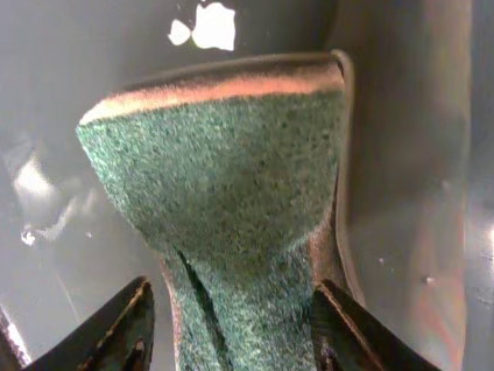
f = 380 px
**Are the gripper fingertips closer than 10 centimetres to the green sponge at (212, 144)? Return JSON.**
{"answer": true}

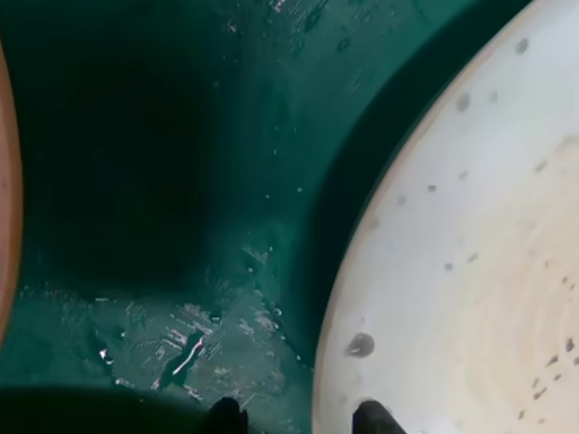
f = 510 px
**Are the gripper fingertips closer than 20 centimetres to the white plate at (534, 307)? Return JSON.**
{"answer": true}

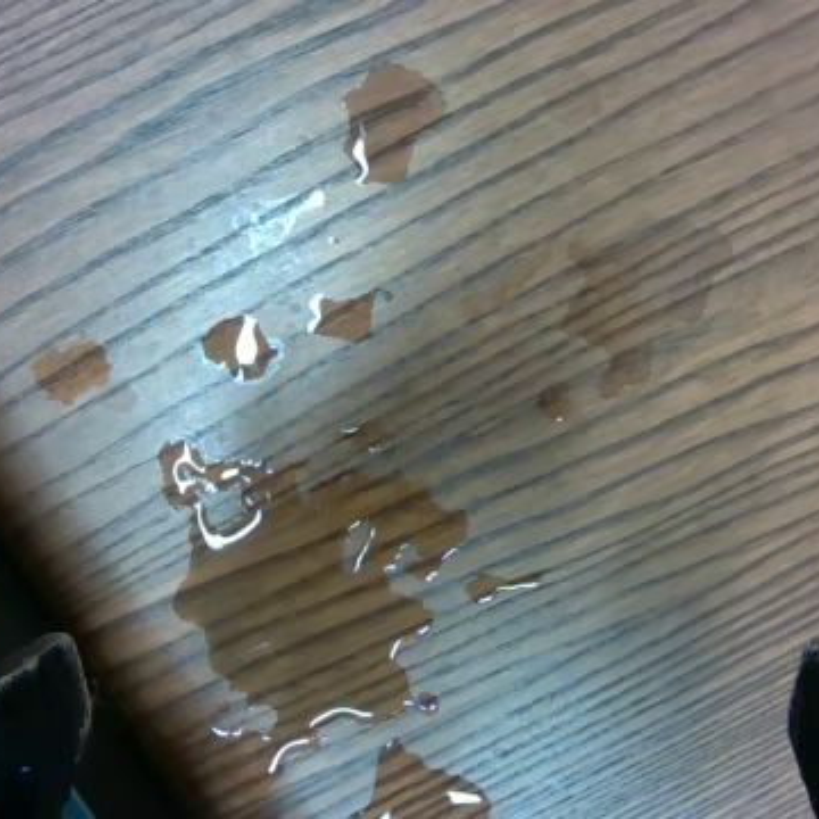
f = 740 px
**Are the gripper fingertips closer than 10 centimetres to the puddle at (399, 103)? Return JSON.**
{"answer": false}

